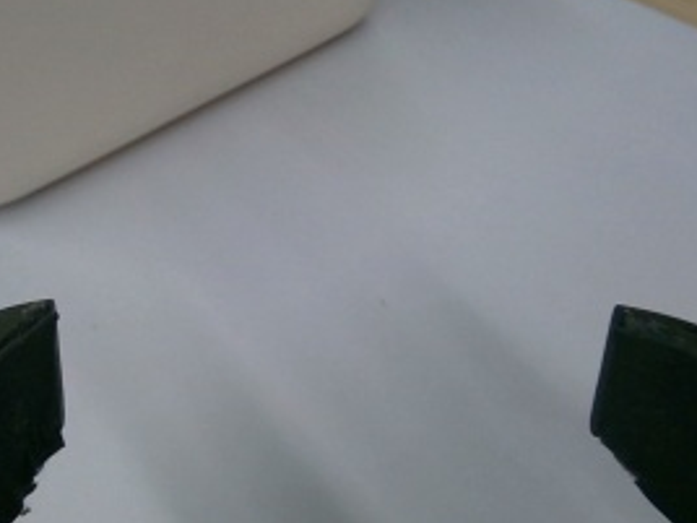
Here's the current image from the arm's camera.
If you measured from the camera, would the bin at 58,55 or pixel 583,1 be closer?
bin at 58,55
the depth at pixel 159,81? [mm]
229
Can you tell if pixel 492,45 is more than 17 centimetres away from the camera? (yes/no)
Yes
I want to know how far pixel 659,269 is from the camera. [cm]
22.8
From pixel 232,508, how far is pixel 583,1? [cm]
32.4
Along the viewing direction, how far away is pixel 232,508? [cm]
16.3
